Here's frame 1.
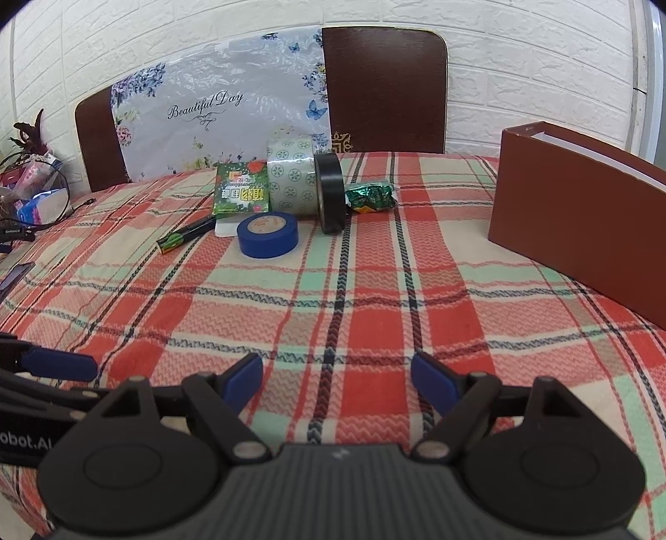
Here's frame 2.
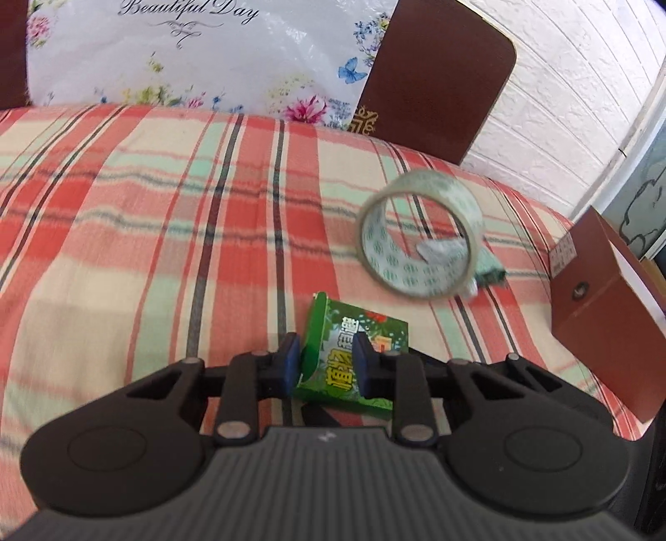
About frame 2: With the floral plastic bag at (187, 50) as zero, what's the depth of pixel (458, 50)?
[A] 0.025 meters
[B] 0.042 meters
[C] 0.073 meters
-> B
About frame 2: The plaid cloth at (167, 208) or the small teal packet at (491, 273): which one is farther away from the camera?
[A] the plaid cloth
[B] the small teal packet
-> B
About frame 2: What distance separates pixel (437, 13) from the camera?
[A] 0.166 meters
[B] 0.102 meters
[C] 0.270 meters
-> C
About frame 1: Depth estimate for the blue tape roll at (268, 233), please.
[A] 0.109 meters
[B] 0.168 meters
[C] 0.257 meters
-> C
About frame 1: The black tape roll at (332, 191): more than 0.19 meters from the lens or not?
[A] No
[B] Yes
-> B
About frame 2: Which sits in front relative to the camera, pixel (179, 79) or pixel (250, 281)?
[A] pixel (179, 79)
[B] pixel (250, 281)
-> B
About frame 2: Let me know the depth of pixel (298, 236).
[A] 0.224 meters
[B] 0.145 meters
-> A
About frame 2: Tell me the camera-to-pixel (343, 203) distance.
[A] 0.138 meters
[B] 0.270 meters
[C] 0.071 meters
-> B
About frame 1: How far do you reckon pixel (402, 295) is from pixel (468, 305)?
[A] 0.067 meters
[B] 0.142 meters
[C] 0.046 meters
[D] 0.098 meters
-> C
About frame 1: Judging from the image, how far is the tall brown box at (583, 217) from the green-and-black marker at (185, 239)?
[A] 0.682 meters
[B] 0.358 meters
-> B
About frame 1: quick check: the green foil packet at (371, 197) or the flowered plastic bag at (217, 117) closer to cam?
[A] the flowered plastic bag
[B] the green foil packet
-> B
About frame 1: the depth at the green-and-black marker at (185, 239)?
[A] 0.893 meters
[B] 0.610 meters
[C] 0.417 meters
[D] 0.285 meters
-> D
